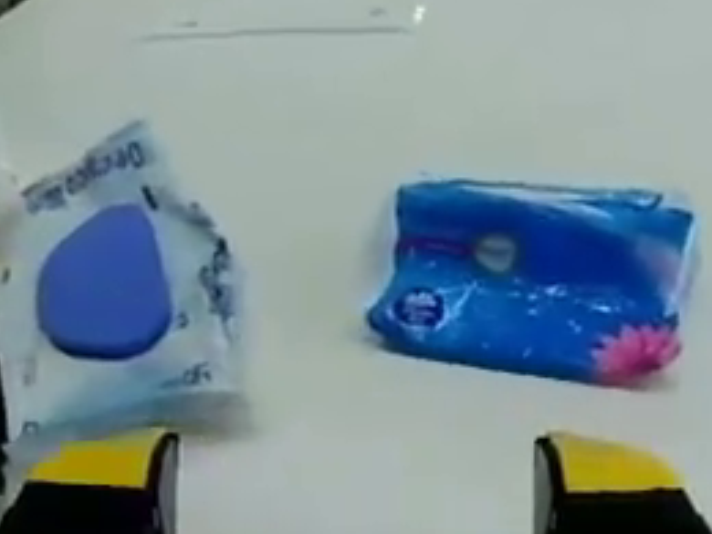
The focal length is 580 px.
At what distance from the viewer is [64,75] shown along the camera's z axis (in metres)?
0.513

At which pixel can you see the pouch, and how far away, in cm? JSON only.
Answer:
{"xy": [538, 283], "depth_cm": 24.0}

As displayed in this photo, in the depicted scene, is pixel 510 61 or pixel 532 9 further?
pixel 532 9

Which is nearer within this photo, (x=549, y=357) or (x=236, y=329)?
(x=549, y=357)

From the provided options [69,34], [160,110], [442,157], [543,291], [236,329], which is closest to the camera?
[543,291]

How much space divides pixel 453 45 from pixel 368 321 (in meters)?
0.273

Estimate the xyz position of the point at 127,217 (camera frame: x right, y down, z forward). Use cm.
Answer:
(-13.1, -2.6, 31.3)

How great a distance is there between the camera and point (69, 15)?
673 mm

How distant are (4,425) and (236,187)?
18.9 centimetres

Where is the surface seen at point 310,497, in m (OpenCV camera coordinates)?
(-0.016, 0.085, 0.201)

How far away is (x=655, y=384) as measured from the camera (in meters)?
0.205

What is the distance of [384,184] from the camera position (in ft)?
1.033

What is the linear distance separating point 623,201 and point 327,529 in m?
0.191

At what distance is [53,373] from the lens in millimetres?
243

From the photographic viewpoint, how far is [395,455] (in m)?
0.208

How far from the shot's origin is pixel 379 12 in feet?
1.578

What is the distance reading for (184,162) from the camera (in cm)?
36.1

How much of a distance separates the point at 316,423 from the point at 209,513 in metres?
0.055
